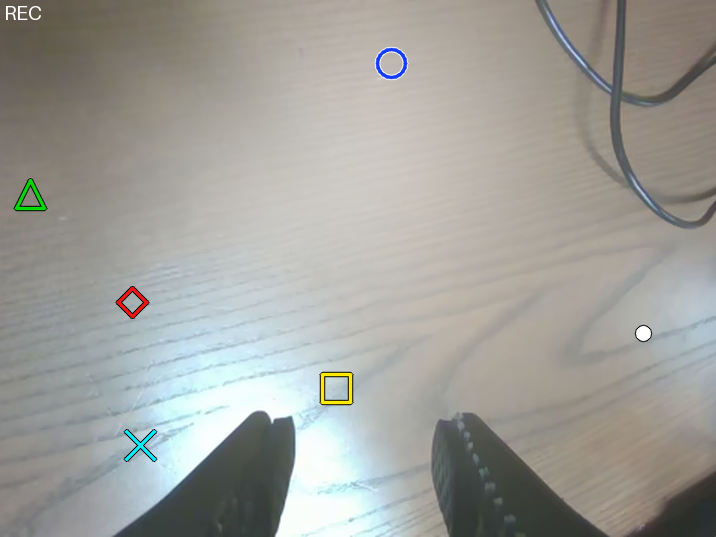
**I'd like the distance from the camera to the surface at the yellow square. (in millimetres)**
237 millimeters.

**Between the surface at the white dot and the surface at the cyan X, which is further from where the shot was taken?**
The surface at the white dot.

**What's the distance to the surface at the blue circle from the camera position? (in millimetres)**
223 millimeters.

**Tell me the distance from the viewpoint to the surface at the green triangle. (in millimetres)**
180 millimeters.

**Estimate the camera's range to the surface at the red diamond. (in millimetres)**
198 millimeters.

